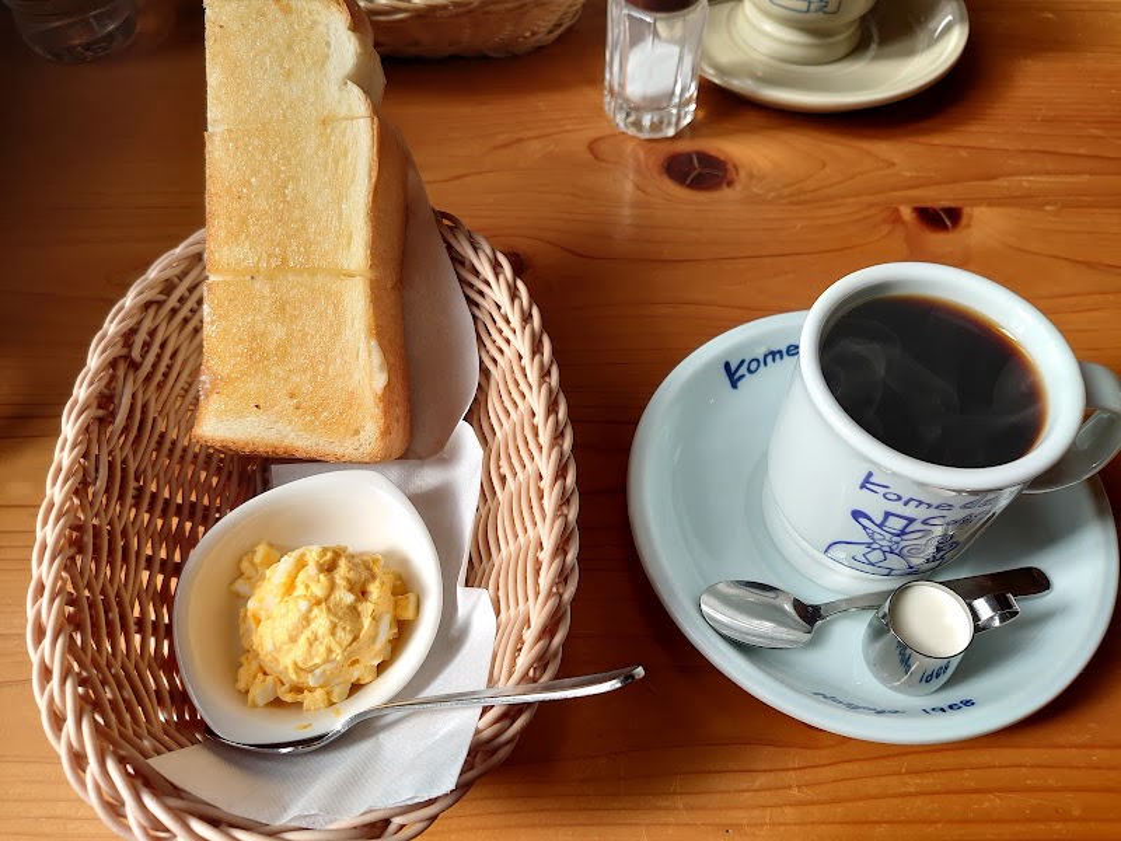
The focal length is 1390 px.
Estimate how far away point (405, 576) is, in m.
0.433
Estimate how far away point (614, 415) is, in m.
0.472
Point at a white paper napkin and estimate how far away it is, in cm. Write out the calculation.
Location: (465, 616)
Edge pixels: (331, 823), (415, 173)
Size in pixels = √((415 − 331)² + (823 − 173)²) = 655 px
Actual size ≈ 19.5 cm
Depth = focal length × actual size / size in pixels = 1390 × 19.5 / 655 = 41.4 cm
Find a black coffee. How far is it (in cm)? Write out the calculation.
Location: (933, 380)
Edge pixels: (827, 335), (1040, 428)
Size in pixels = √((1040 − 827)² + (428 − 335)²) = 232 px
Actual size ≈ 6.5 cm
Depth = focal length × actual size / size in pixels = 1390 × 6.5 / 232 = 38.9 cm
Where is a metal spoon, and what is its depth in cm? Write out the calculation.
Location: (458, 700)
Edge pixels: (210, 737), (643, 670)
Size in pixels = √((643 − 210)² + (737 − 670)²) = 438 px
Actual size ≈ 11.4 cm
Depth = focal length × actual size / size in pixels = 1390 × 11.4 / 438 = 36.2 cm
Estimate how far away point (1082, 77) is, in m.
0.572
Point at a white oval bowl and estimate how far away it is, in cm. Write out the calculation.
Location: (292, 529)
Edge pixels: (191, 697), (404, 495)
Size in pixels = √((404 − 191)² + (697 − 495)²) = 294 px
Actual size ≈ 9.1 cm
Depth = focal length × actual size / size in pixels = 1390 × 9.1 / 294 = 43.0 cm
